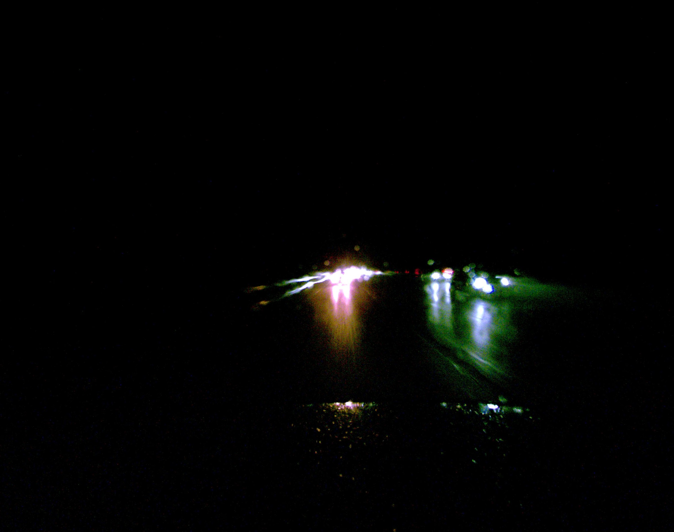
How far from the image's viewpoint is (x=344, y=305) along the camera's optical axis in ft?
39.3

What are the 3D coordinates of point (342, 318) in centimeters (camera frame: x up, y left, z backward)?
(-184, -21, -876)

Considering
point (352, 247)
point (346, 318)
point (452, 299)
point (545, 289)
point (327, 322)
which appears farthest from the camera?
point (545, 289)

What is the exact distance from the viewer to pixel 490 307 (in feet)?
32.8

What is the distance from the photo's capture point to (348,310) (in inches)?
415

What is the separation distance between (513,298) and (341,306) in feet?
28.4

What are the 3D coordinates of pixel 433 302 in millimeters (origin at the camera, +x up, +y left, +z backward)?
(-1769, -4644, -12021)

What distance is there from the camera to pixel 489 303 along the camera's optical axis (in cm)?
1083

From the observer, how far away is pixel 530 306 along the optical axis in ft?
32.7

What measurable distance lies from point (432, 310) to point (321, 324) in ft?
15.1

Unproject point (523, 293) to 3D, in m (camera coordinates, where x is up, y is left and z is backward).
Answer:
(-1.56, -10.79, -14.33)

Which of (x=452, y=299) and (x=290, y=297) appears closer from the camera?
(x=452, y=299)

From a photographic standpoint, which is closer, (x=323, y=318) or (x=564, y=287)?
(x=323, y=318)

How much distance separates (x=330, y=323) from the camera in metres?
7.96

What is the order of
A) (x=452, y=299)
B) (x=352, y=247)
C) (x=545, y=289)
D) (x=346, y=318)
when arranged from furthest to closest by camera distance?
1. (x=545, y=289)
2. (x=452, y=299)
3. (x=346, y=318)
4. (x=352, y=247)

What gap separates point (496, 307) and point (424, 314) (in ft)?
11.2

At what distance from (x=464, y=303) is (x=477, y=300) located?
139 centimetres

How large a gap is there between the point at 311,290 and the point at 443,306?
1390 centimetres

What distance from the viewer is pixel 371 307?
11380 mm

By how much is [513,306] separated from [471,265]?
30.2 feet

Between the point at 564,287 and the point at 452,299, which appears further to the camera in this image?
the point at 564,287

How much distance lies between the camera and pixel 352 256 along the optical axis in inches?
133

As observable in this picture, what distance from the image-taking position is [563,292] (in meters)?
14.3
